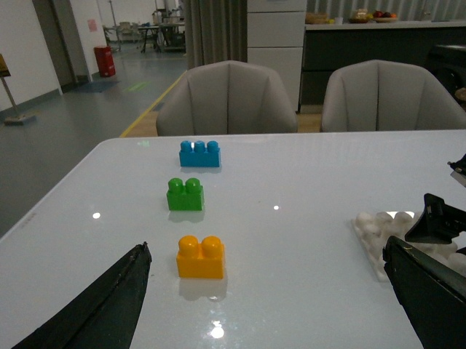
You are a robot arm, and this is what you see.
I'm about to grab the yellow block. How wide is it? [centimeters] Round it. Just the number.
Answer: 6
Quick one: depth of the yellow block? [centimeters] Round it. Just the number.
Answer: 39
